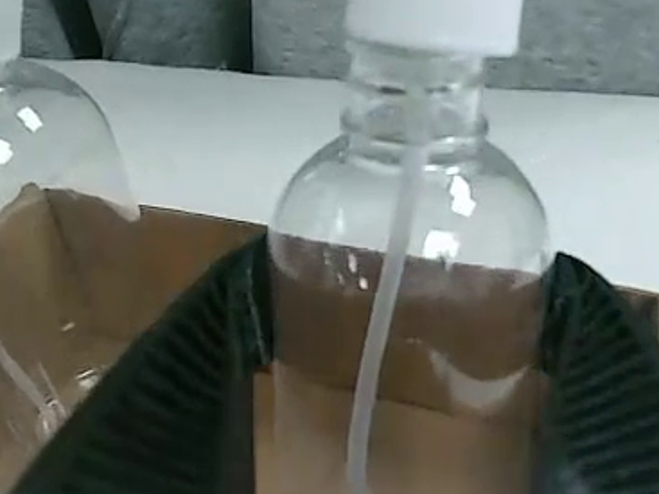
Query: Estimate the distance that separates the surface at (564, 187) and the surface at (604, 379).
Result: 0.179 meters
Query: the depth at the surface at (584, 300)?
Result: 0.120 meters
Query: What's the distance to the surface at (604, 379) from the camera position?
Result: 0.104 meters
